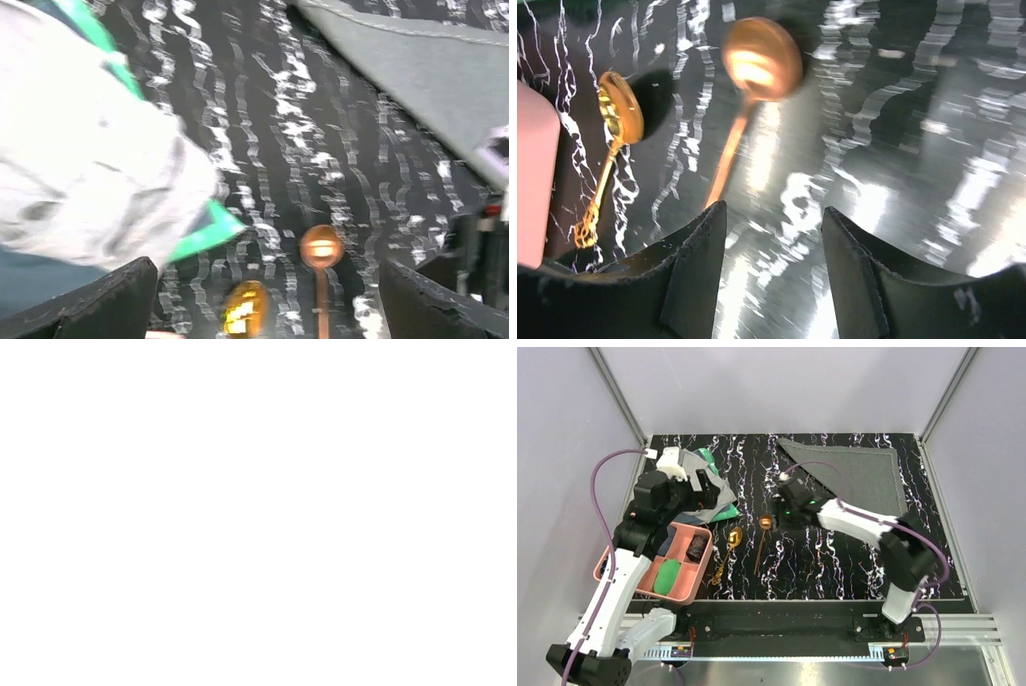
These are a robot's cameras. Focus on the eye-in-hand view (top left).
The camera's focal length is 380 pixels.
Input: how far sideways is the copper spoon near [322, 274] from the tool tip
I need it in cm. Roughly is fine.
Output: right: 6 centimetres
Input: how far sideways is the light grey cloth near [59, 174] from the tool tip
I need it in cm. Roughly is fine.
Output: left: 20 centimetres
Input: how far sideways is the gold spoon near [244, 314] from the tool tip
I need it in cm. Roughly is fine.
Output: left: 3 centimetres
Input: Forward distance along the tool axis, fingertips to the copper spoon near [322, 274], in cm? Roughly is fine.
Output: 16 centimetres
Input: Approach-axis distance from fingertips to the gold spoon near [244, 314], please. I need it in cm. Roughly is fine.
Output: 9 centimetres
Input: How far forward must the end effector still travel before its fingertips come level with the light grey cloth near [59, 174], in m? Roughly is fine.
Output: 0.18 metres
